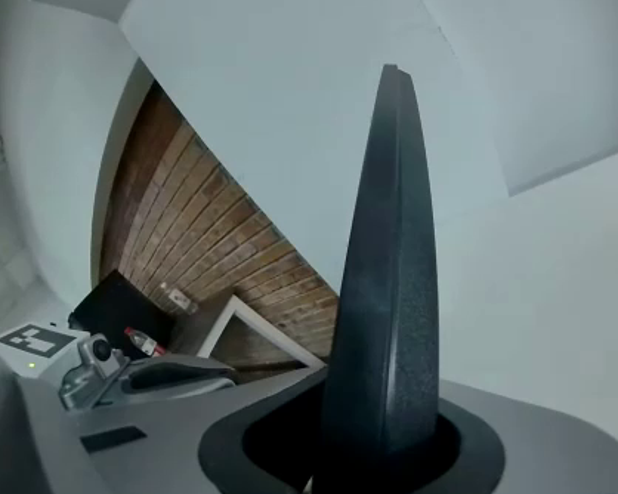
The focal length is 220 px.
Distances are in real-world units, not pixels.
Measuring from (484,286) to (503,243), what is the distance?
0.228 feet

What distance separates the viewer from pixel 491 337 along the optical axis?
158mm

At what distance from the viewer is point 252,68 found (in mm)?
296

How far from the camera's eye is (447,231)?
302mm

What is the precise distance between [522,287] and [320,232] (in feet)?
1.123

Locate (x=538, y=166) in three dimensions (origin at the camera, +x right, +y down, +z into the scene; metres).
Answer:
(0.515, -0.201, 0.329)

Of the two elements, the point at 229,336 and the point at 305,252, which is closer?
the point at 305,252

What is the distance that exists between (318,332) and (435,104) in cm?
100.8

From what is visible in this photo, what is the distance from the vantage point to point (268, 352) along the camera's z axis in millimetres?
1275

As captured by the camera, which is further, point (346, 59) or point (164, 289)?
point (164, 289)

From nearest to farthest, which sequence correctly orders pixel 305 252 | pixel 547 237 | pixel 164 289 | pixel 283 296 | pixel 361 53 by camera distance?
pixel 547 237 < pixel 361 53 < pixel 305 252 < pixel 283 296 < pixel 164 289

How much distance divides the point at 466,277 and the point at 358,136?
247 mm

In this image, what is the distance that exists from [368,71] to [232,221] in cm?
61.2

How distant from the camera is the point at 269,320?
108.4cm

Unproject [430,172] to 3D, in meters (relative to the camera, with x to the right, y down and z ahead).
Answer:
(0.176, -0.114, 0.289)

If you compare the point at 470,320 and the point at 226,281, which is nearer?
the point at 470,320

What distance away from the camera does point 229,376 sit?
14.2 centimetres

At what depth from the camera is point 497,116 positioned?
0.321m

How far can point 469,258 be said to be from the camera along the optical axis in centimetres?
23.9

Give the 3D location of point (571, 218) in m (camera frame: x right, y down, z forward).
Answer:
(0.310, -0.041, 0.153)

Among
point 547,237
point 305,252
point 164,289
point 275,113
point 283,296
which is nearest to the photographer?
point 547,237

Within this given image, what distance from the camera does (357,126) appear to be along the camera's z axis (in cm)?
29.6

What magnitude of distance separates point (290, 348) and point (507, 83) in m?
1.312
